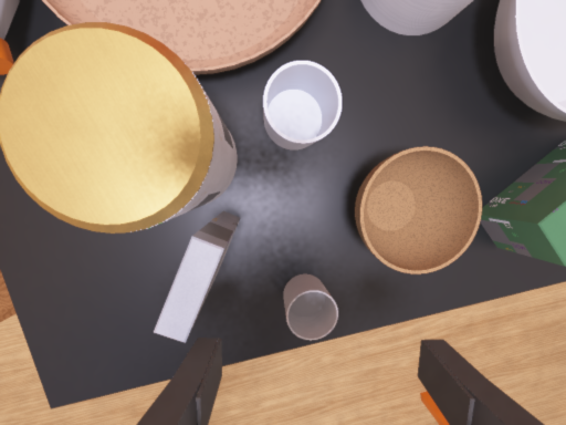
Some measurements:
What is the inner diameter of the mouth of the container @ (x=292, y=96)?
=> about 4 centimeters
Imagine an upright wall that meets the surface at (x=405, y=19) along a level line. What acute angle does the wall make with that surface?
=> about 0 degrees
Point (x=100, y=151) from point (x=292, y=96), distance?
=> about 14 centimeters
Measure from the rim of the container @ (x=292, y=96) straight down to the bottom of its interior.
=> about 4 centimeters
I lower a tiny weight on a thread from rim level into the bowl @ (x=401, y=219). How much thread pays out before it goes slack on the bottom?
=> about 4 centimeters
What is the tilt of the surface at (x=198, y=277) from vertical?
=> about 90 degrees
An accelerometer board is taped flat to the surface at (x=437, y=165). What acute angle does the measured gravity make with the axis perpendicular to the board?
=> about 72 degrees
